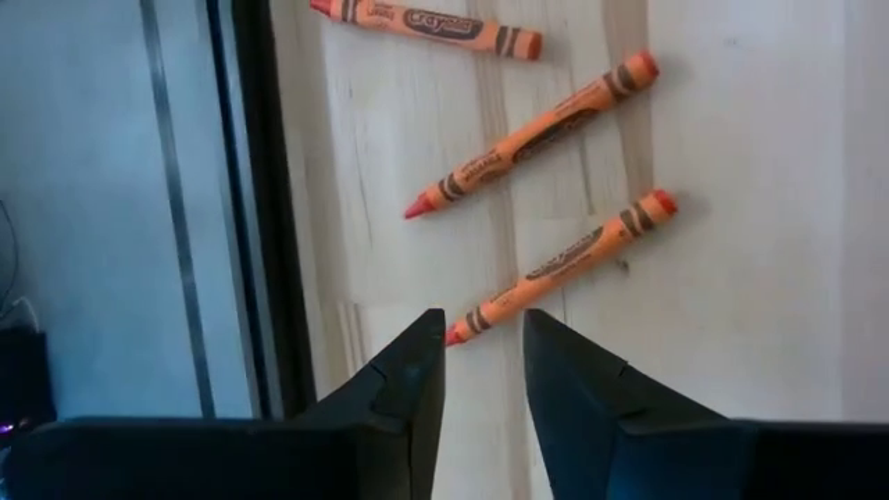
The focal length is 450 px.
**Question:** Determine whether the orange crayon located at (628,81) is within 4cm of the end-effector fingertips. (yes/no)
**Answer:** no

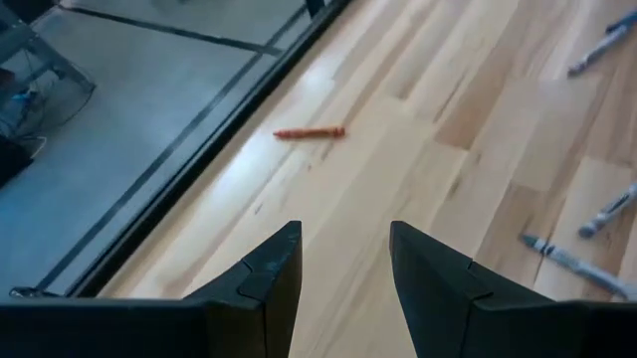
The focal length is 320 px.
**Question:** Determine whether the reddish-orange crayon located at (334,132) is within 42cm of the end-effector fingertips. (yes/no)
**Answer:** yes

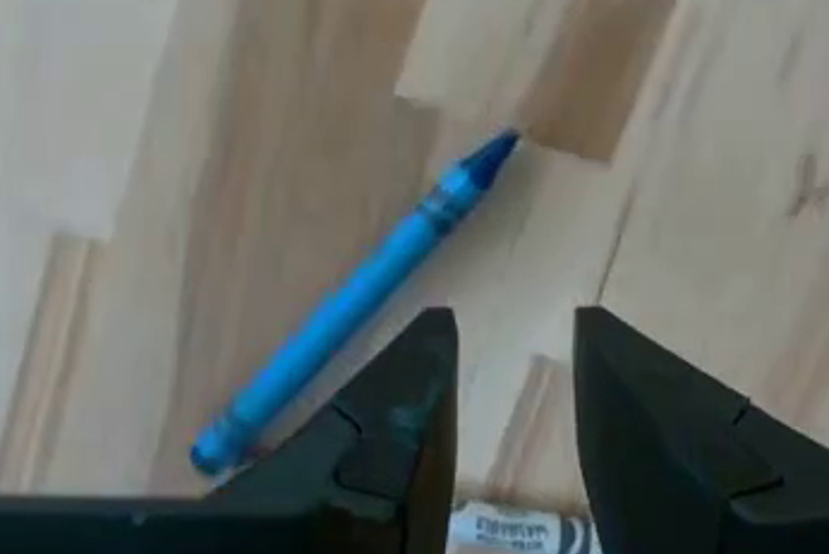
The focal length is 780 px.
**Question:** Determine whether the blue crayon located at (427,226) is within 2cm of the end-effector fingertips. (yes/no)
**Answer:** no

